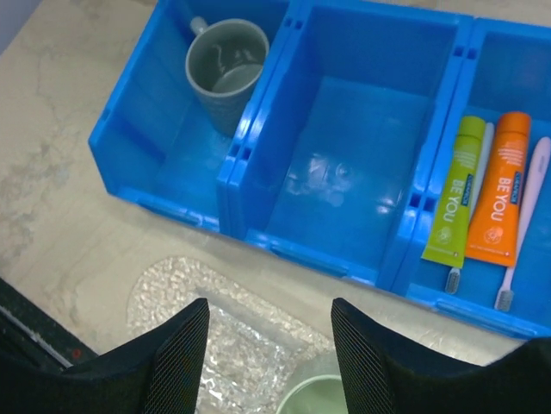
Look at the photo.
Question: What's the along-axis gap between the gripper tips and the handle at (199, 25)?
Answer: Approximately 35.3 centimetres

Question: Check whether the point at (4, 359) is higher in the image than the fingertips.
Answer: No

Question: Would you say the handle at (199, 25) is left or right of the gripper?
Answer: Left

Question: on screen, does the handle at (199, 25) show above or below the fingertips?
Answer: Above

